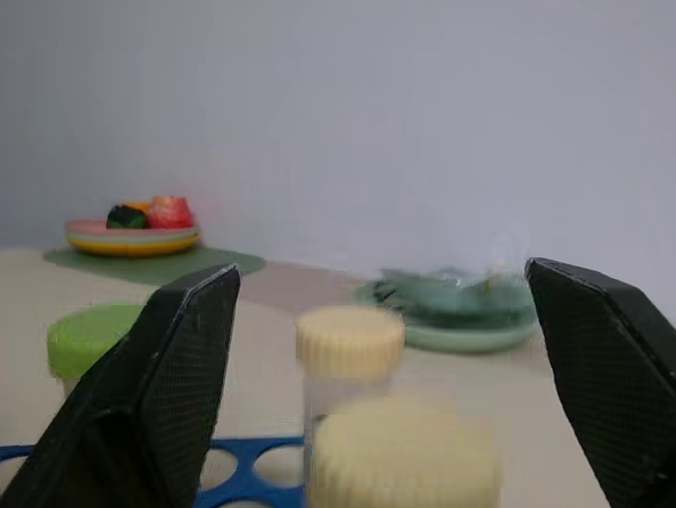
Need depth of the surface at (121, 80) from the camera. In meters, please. 0.79 m
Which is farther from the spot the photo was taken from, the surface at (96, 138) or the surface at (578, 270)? The surface at (96, 138)
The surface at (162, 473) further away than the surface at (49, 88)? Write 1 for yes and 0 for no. 0
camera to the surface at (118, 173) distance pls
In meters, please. 0.83 m
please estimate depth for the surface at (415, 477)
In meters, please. 0.08 m
